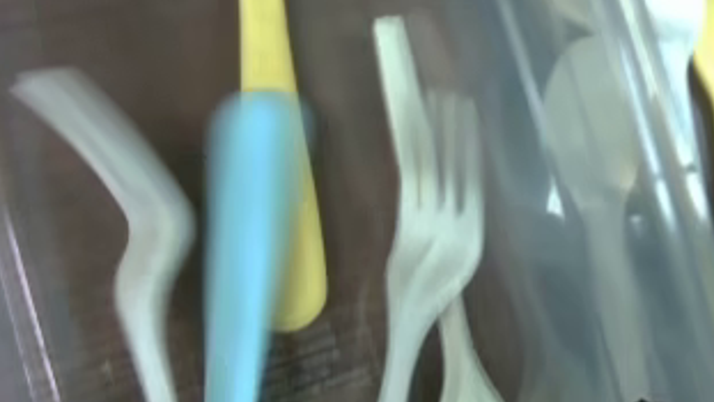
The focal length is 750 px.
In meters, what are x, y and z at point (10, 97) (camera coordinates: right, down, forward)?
(-0.088, -0.027, 0.206)

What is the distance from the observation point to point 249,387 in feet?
0.650

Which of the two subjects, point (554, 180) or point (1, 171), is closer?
point (1, 171)

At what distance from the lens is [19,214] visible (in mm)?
203

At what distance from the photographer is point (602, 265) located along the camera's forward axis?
0.236 m

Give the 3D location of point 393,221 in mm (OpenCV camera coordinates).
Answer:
(12, 6, 223)

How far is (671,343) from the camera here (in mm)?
238

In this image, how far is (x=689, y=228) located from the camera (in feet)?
0.791

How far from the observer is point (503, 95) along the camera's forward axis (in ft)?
0.771

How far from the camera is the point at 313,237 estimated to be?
0.210m

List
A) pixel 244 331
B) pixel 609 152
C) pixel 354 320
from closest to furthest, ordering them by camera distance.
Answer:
1. pixel 244 331
2. pixel 354 320
3. pixel 609 152

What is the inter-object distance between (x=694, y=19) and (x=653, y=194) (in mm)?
62

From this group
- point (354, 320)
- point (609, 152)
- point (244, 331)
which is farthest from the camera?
point (609, 152)

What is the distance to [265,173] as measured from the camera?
0.200m

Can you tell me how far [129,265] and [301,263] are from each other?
4.4 cm

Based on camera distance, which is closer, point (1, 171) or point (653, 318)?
point (1, 171)

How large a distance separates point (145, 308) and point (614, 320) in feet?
0.463

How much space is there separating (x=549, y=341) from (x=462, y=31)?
0.102 meters

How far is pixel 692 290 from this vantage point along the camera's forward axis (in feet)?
0.785

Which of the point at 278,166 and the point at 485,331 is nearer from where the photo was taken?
the point at 278,166

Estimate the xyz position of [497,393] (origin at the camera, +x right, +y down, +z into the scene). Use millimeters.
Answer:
(42, 58, 222)

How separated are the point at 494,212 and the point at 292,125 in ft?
0.224

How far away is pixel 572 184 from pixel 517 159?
0.021m
